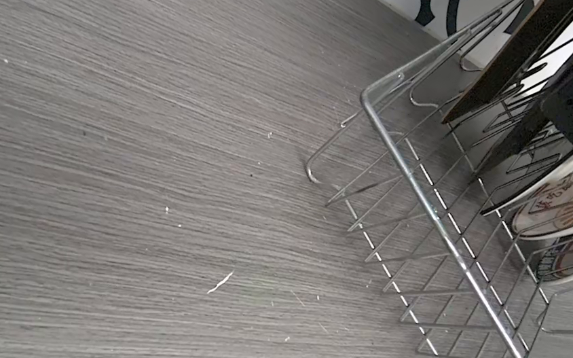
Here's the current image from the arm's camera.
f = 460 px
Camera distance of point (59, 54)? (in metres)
~0.276 metres
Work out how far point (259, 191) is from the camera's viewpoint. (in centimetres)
~33.9 centimetres
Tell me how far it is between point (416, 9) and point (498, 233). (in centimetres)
~28.0 centimetres
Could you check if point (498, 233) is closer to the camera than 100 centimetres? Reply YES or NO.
YES
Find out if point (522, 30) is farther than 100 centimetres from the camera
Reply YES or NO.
NO
